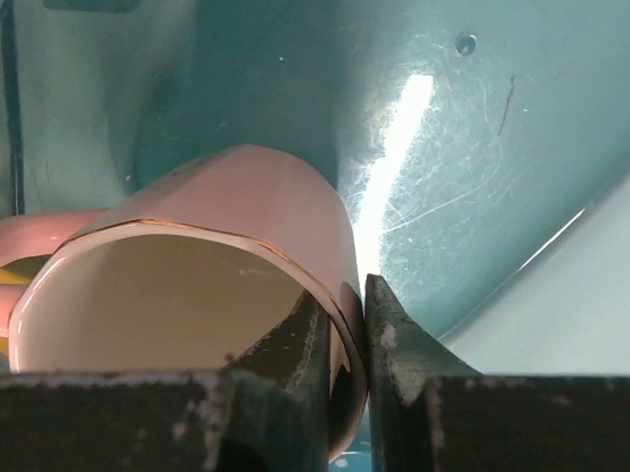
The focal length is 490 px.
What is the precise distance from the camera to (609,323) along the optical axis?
0.247m

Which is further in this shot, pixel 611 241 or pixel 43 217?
pixel 611 241

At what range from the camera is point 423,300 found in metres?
0.243

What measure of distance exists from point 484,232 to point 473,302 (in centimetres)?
3.9

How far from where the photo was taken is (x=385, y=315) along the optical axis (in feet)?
0.339

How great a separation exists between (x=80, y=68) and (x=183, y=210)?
0.407 feet

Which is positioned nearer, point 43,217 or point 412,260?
point 43,217

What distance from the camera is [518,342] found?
0.823ft

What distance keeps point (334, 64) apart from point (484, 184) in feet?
0.280

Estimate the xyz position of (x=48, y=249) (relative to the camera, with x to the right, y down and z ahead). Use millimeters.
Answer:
(-77, 4, 146)

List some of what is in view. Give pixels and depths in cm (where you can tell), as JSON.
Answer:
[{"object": "pink mug", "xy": [241, 201]}, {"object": "teal tub", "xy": [547, 87], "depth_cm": 19.7}]

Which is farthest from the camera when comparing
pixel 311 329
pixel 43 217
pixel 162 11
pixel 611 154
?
pixel 611 154

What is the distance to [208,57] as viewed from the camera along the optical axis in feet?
0.638

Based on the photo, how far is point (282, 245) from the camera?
109 mm

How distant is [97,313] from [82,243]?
38 millimetres

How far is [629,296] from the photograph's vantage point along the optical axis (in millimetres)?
239

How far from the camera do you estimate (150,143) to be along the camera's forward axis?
0.211 metres

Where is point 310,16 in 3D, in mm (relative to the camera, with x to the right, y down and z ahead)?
(-2, -85, 188)
